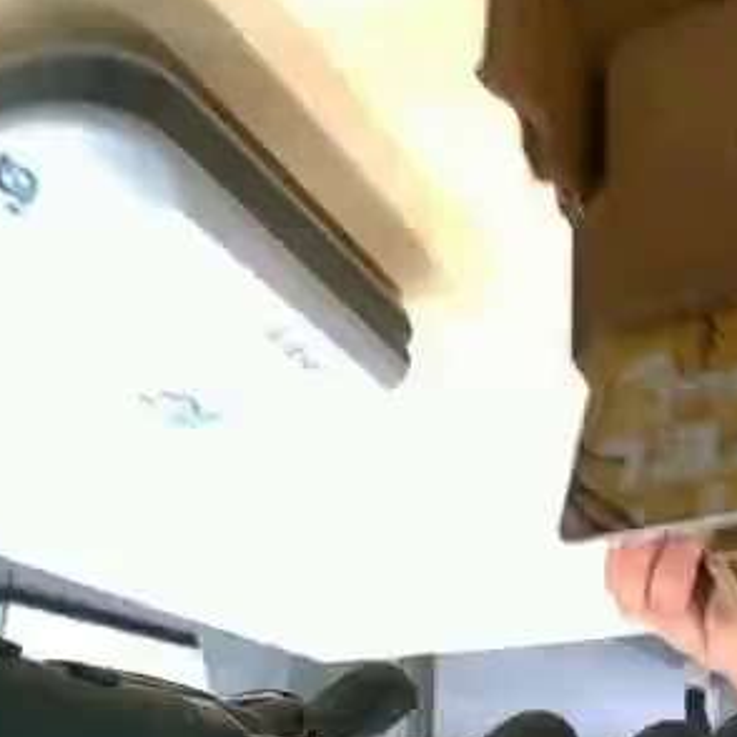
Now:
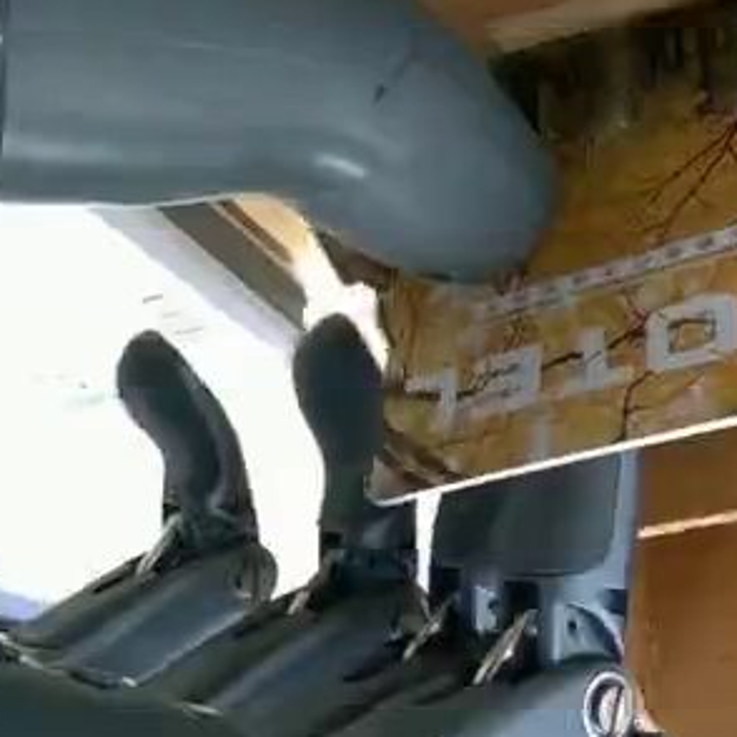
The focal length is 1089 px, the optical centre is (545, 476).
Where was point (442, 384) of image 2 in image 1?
[629, 451]
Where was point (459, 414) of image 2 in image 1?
[644, 476]
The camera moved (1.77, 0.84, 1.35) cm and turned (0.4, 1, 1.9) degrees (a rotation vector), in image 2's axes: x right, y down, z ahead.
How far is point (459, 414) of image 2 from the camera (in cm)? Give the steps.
Same point in image 1: (644, 476)
Lens distortion: small
Corrected for the turn = (644, 476) rotated by (-0.4, -1, -1.9) degrees = (625, 481)
Disparity in x = 625 - 459 = 166 px
Pixels from centre = 625 - 545 = 80 px
Depth = (focal length * move right - pixels from centre * move ahead) / disparity = (1089 * 1.77 - 80 * 1.35) / 166 = (1927.53 - 108) / 166 = 1819.53 / 166 = 11.0 cm
